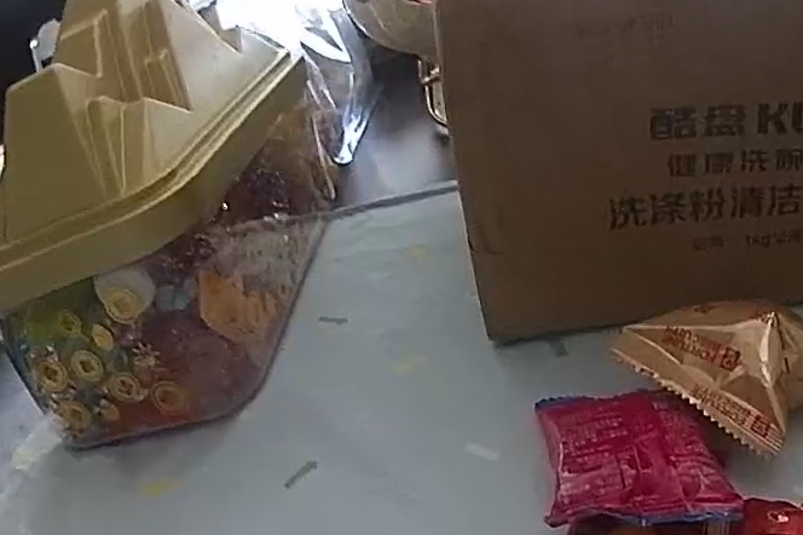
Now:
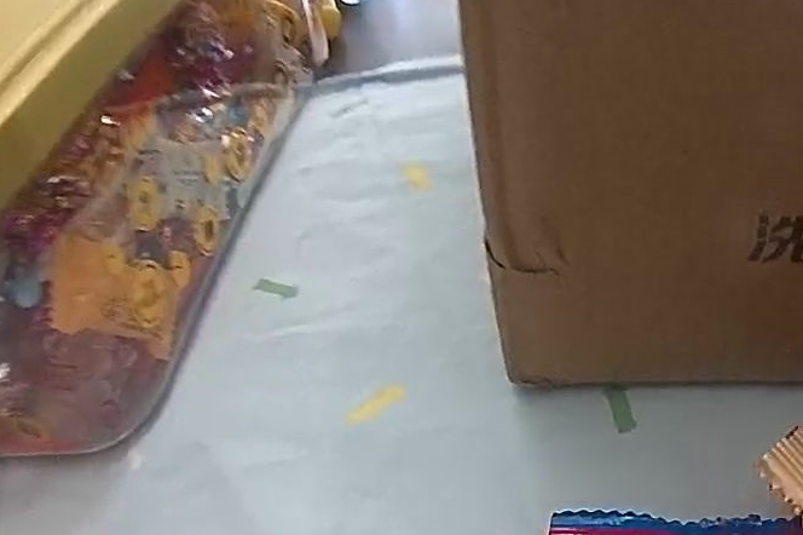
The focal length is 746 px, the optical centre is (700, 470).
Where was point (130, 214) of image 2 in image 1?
[241, 264]
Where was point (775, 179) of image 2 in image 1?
[613, 177]
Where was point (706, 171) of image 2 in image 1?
[577, 178]
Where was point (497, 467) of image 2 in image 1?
[487, 381]
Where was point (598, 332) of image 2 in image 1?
[537, 291]
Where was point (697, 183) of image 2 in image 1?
[573, 186]
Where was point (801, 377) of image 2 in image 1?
[665, 310]
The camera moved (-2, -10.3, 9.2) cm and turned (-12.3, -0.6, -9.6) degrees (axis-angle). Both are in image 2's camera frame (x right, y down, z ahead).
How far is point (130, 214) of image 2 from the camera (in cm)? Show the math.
In image 1: (241, 264)
Lens distortion: too large to triangulate
Depth ≈ 14.3 cm
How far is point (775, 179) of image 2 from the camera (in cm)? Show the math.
In image 1: (613, 177)
Lens distortion: too large to triangulate
Depth ≈ 12.5 cm
